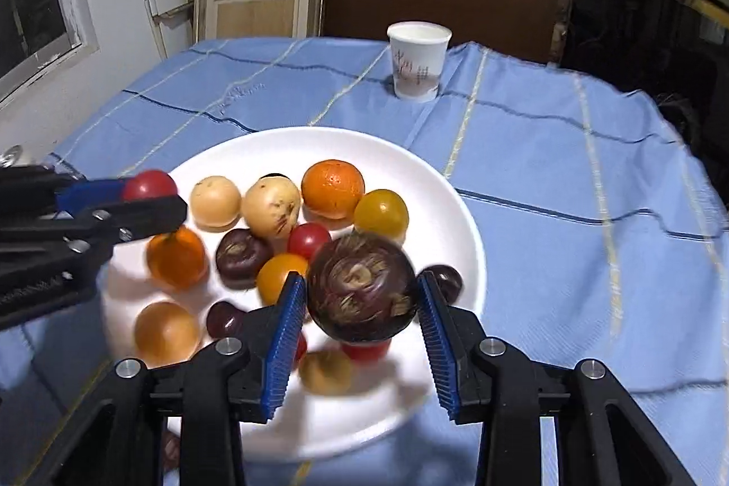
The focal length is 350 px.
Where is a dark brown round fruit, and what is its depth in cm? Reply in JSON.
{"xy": [361, 298], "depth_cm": 10.5}
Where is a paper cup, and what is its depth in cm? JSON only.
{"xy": [417, 43], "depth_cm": 34.4}
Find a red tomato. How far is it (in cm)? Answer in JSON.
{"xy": [149, 184], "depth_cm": 14.6}
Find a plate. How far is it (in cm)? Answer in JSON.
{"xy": [311, 426], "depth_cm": 14.6}
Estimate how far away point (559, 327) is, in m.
0.189
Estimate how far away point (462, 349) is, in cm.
7.7
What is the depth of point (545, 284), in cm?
22.0
